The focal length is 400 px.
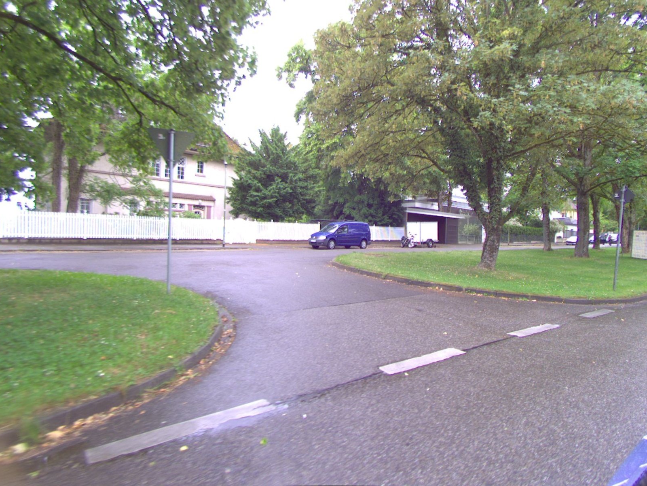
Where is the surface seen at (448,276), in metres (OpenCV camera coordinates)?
(3.70, 0.96, 11.81)

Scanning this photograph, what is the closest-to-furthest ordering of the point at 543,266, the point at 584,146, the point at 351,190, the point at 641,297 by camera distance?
the point at 641,297 < the point at 543,266 < the point at 584,146 < the point at 351,190

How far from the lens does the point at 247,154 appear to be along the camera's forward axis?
3064cm

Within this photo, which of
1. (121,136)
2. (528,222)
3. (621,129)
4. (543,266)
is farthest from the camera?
(528,222)

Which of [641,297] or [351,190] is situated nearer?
[641,297]

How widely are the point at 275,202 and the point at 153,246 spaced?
10.1 metres

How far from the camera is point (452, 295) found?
965cm

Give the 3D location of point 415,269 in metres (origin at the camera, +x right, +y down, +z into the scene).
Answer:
(3.10, 0.86, 13.39)

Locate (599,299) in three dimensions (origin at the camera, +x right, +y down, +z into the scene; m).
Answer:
(6.85, 1.35, 9.79)

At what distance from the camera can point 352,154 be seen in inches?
673

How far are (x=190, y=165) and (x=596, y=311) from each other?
2948cm

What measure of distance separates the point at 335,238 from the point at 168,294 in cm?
1891

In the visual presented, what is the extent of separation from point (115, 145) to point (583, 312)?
10649 mm

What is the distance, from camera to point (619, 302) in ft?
32.3

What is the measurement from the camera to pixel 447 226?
144 feet

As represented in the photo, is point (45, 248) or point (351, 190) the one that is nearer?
point (45, 248)

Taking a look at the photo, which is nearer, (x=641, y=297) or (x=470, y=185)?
(x=641, y=297)

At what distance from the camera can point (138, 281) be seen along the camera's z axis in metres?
8.60

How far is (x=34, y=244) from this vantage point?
19214 millimetres

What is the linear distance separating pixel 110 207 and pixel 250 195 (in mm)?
9473

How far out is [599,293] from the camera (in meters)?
10.1

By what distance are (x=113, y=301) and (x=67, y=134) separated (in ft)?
15.6

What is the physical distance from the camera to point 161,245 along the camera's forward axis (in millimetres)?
21343
